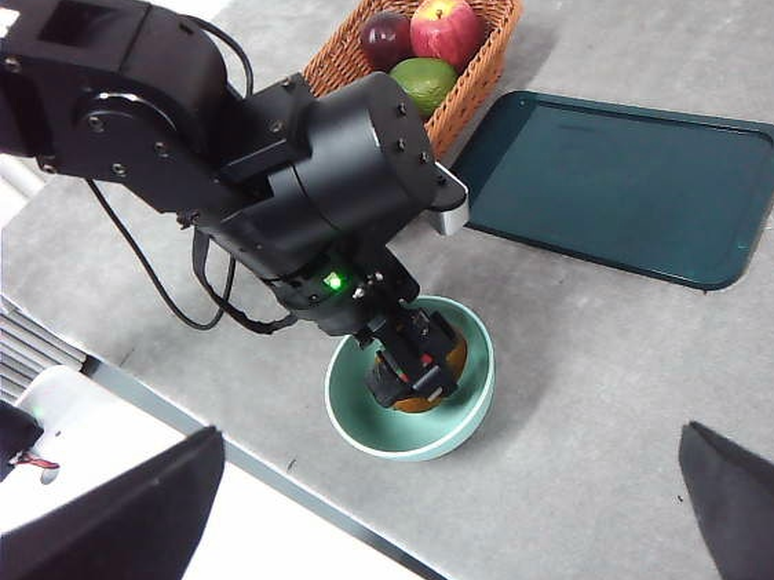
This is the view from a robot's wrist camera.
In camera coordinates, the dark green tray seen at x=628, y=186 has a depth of 20.2 inches.
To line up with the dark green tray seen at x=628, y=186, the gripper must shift right.
